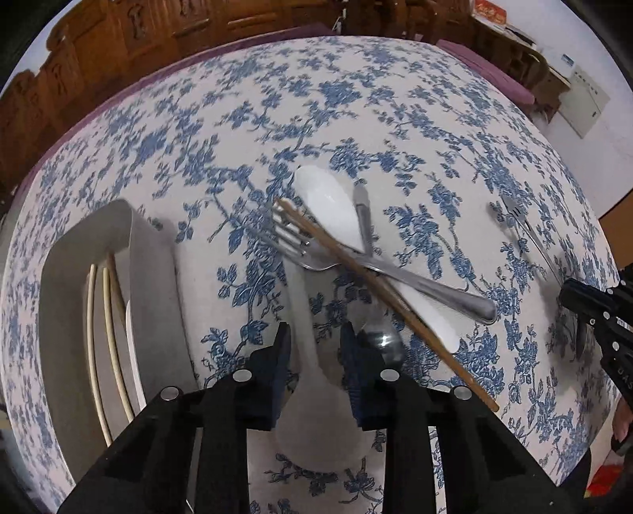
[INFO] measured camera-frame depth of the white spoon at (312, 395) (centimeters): 12.6
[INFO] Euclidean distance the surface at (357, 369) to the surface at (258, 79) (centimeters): 34.8
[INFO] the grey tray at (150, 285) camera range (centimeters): 11.3
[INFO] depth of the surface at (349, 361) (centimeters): 9.1
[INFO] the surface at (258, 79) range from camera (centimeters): 24.8
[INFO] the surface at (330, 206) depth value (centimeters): 15.5
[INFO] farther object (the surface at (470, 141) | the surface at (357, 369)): surface at (470, 141)
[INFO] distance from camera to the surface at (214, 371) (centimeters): 13.1
